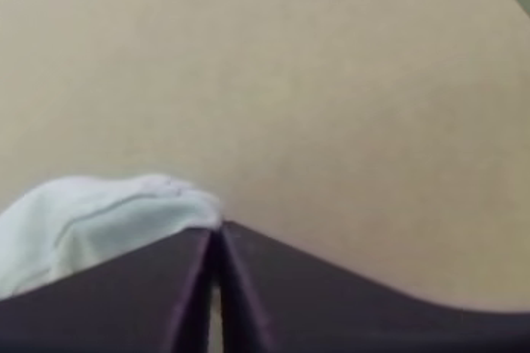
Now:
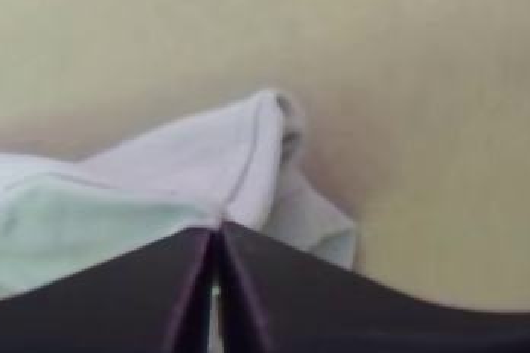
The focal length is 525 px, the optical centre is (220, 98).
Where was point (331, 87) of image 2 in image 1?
[83, 104]
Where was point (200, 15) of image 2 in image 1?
[20, 80]
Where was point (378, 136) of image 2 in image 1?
[106, 124]
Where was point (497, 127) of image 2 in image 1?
[176, 106]
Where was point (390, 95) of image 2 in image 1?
[114, 101]
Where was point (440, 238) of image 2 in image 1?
[141, 172]
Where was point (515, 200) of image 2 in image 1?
[188, 144]
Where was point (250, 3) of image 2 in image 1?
[46, 69]
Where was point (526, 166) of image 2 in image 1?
[195, 124]
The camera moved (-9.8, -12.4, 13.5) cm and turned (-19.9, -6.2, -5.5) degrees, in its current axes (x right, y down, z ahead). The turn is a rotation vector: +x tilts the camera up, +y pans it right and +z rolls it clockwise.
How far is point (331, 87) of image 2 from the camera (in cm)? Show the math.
In image 1: (83, 104)
Lens distortion: small
With the camera's turn undone = (83, 104) rotated by (19.9, 6.2, 5.5) degrees = (145, -94)
Shift in x = 145 - 331 = -186 px
Pixels from centre = 145 - 220 = -75 px
Depth = (focal length * move right - pixels from centre * move ahead) / shift = (525 * (-9.8) - (-75) * 13.5) / (-186) = (-5145 - (-1012.5)) / (-186) = -4132.5 / (-186) = 22.2 cm
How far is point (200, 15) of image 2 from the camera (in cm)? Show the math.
In image 1: (20, 80)
Lens distortion: too large to triangulate
Estimated depth: about 24.3 cm
